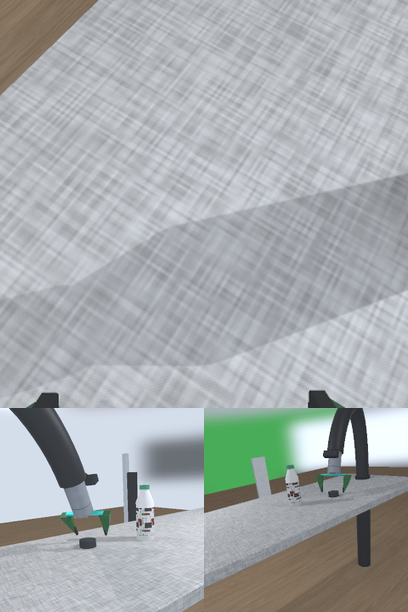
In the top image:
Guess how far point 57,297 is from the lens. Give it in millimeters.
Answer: about 167 millimeters
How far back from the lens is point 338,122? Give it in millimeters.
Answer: about 221 millimeters
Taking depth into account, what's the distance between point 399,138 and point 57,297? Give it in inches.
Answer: about 8 inches
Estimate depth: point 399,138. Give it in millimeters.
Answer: about 221 millimeters
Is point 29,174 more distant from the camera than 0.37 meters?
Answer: no
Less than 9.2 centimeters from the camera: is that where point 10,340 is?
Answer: no
